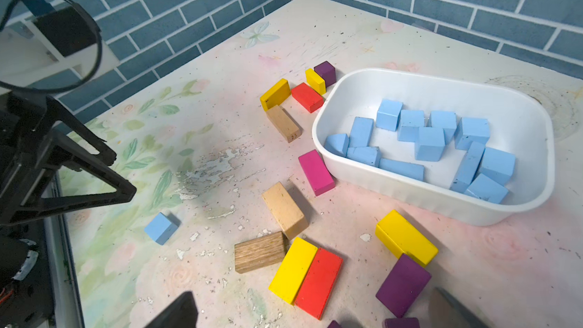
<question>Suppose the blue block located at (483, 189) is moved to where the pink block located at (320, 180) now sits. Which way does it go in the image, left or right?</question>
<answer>left</answer>
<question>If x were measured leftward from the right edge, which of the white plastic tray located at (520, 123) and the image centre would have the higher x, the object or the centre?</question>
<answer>the centre</answer>
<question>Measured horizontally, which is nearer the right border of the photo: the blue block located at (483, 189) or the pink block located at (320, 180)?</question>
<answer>the blue block</answer>
